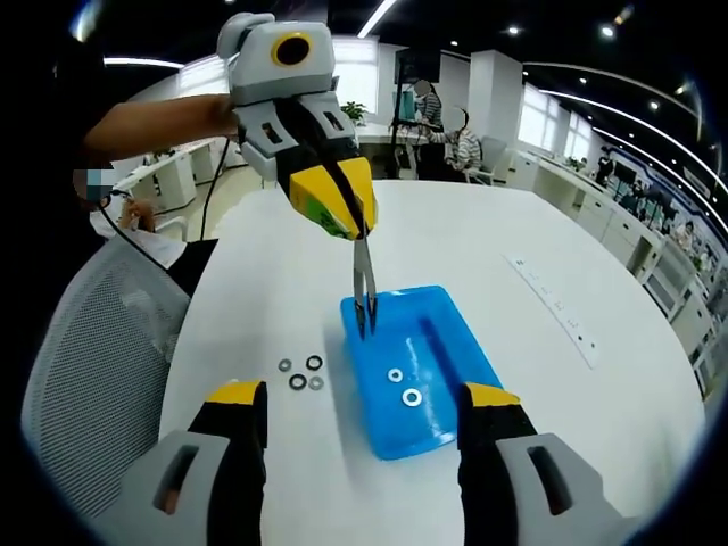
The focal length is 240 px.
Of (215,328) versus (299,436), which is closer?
(299,436)

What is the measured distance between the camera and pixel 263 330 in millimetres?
278

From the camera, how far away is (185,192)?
8.057ft

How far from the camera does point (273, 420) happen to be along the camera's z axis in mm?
192

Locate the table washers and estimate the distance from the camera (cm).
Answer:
[298,377], 23.3 cm

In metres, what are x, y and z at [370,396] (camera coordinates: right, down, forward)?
(0.004, 0.094, 0.175)

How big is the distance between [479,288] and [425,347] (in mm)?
156

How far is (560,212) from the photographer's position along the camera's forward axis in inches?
29.10

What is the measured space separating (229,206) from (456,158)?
243.3 centimetres

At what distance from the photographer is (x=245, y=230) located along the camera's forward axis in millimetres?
467

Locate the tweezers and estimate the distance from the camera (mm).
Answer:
(362, 290), 158 mm

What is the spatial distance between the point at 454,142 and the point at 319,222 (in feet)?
7.216

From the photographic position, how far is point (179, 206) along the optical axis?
247.6 cm

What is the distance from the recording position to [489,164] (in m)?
1.855

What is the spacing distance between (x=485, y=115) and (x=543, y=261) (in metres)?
3.917

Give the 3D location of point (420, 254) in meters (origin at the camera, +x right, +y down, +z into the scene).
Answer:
(0.097, -0.042, 0.418)

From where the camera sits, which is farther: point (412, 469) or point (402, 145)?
point (402, 145)

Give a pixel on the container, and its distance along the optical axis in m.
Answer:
[455,342], 0.243 m

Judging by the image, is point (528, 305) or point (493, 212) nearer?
point (528, 305)

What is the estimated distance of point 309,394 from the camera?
0.722 feet
